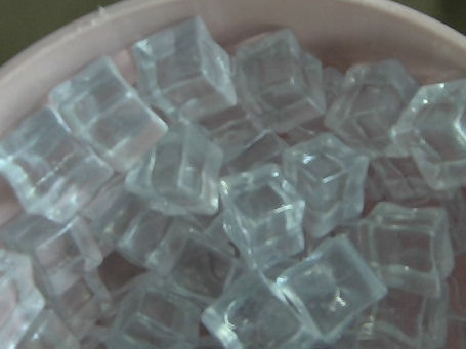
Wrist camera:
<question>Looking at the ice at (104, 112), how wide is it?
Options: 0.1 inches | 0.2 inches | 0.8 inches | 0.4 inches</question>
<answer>0.8 inches</answer>
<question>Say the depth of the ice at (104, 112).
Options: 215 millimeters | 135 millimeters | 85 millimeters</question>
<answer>135 millimeters</answer>
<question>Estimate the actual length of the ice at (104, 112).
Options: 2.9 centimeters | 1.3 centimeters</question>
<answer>2.9 centimeters</answer>
